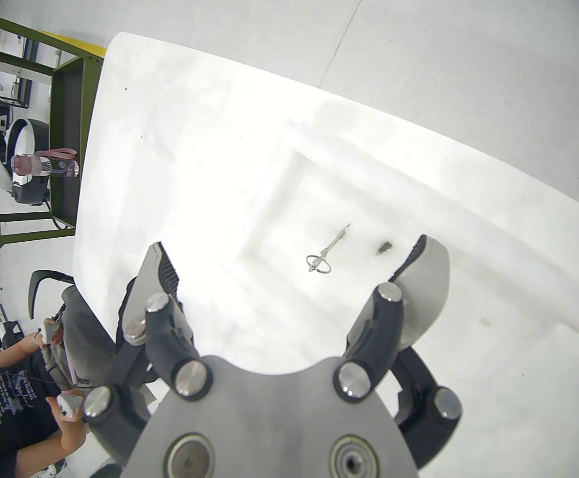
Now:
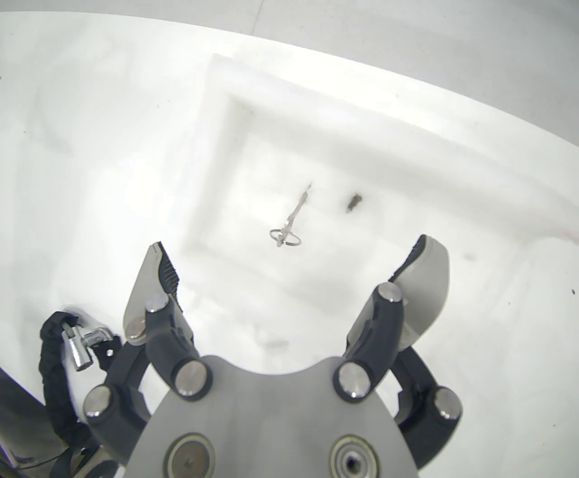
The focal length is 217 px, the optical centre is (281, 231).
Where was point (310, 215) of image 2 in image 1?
[343, 250]
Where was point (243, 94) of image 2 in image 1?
[304, 150]
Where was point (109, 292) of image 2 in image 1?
[181, 269]
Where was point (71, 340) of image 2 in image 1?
hidden
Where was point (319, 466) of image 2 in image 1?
on the gripper
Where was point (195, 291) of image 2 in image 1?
[243, 288]
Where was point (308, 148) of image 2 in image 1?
[352, 195]
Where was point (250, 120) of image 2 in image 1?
[308, 166]
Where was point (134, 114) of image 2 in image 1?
[222, 141]
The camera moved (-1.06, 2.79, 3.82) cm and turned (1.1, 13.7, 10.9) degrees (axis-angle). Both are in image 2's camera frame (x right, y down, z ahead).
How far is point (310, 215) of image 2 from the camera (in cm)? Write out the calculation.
In image 1: (343, 250)
Lens distortion: small
With the camera's turn undone = (343, 250) rotated by (-1.1, -13.7, -10.9) degrees = (293, 247)
Shift in y = 247 - 215 = 32 px
Pixels from centre = 247 - 231 = 16 px
Depth = (focal length × move down - pixels from centre × move ahead) / shift = (217 × 2.79 - 16 × 3.82) / 32 = (605.43 - 61.12) / 32 = 544.31 / 32 = 17.0 cm
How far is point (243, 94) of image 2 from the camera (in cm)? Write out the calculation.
In image 1: (304, 150)
Lens distortion: small
With the camera's turn undone = (304, 150) rotated by (-1.1, -13.7, -10.9) degrees = (237, 156)
Shift in y = 156 - 94 = 62 px
Pixels from centre = 156 - 231 = -75 px
Depth = (focal length × move down - pixels from centre × move ahead) / shift = (217 × 2.79 - (-75) × 3.82) / 62 = (605.43 - (-286.5)) / 62 = 891.93 / 62 = 14.4 cm
